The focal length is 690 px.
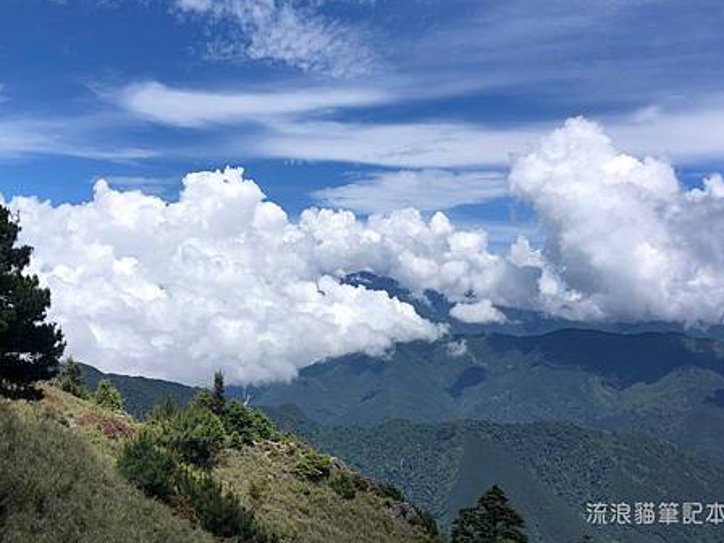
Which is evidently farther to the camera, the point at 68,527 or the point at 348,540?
the point at 348,540

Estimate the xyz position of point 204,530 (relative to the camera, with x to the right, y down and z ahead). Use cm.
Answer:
(-487, 802, 2104)

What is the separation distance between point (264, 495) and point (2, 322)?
1653 centimetres

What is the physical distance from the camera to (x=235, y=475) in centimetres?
3976

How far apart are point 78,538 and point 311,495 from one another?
104 ft

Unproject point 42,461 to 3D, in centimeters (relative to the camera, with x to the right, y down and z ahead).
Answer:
(-683, 406, 1444)

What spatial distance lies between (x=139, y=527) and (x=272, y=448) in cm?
3456

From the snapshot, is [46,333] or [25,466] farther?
[46,333]

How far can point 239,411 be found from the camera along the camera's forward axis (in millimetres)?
53883

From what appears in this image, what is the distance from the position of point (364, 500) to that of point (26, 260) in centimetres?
2578

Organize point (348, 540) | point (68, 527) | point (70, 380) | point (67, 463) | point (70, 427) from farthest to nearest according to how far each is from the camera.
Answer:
point (70, 380), point (348, 540), point (70, 427), point (67, 463), point (68, 527)

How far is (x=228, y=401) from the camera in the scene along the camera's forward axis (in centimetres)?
5784

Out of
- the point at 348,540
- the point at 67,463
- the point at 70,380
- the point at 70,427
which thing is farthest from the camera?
the point at 70,380

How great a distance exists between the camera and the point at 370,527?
41252 millimetres

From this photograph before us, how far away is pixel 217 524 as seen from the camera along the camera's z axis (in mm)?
22487

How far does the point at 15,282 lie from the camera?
106 ft

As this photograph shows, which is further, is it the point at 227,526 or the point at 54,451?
the point at 227,526

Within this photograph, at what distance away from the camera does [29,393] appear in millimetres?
34366

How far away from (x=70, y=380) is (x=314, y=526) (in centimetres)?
3532

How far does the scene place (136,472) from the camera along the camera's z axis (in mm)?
22812

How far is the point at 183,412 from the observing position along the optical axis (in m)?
45.8

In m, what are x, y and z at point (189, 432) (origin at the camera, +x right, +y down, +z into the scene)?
(-10.03, 9.37, 39.73)

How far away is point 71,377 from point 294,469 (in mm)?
33424
